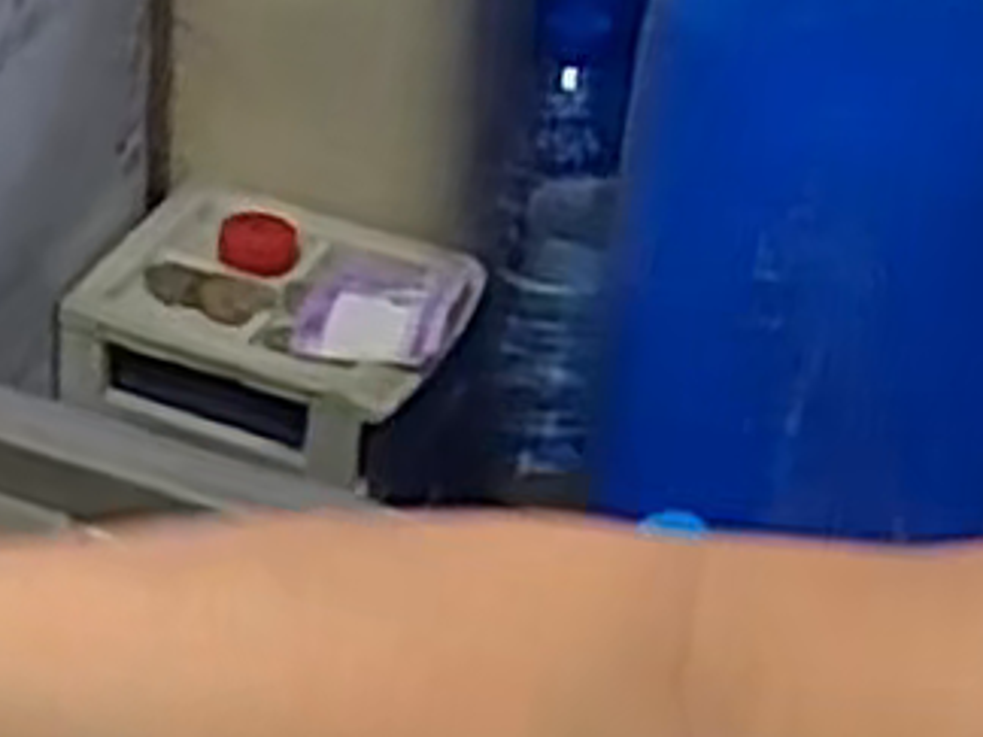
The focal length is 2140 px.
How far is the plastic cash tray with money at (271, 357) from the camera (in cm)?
100.8
